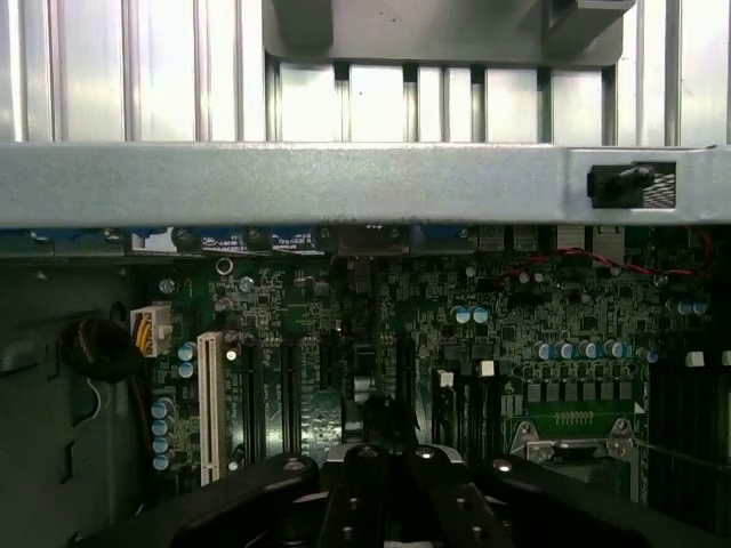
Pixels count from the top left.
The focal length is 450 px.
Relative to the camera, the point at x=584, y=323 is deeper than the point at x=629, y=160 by 0.15 meters.
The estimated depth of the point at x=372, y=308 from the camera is 0.24 meters.
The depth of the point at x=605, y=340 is 0.25 meters.
